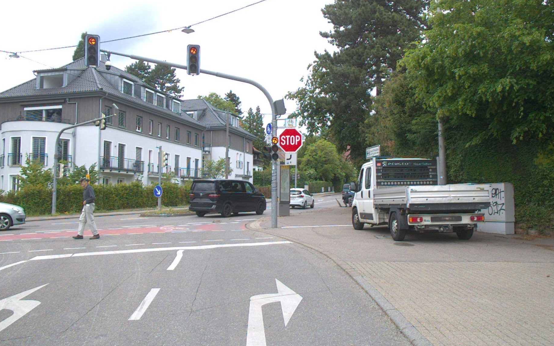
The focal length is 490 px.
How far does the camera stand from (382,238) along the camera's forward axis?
509 inches

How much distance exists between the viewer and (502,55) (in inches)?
468

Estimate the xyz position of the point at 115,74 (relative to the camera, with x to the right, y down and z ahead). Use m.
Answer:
(-15.64, -9.04, 47.35)

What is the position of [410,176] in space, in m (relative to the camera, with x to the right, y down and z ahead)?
(3.98, 0.11, 14.59)

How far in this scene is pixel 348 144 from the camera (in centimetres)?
2977

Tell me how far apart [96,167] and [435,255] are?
3825 centimetres

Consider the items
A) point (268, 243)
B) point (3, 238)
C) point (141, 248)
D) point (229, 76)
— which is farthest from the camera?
point (229, 76)

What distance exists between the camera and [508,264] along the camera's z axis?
850 centimetres

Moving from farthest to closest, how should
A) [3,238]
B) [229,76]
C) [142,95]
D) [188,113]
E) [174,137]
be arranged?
1. [188,113]
2. [174,137]
3. [142,95]
4. [229,76]
5. [3,238]

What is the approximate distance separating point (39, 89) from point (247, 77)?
35.2 m

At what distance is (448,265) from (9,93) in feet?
159

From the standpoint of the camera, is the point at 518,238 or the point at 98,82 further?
the point at 98,82

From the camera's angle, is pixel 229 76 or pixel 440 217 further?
pixel 229 76

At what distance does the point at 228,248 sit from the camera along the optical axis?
36.8 ft

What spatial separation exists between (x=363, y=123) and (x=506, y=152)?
1178cm

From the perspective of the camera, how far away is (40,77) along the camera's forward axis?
46.3 meters

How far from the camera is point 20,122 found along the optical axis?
41.8 meters

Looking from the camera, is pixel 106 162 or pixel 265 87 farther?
pixel 106 162

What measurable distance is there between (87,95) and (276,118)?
30.6 meters

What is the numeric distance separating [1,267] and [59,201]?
1045 inches

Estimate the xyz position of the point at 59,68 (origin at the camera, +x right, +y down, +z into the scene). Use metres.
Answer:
(-20.29, -9.25, 45.61)

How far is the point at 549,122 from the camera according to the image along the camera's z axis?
1267 cm

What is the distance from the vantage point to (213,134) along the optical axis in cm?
6833
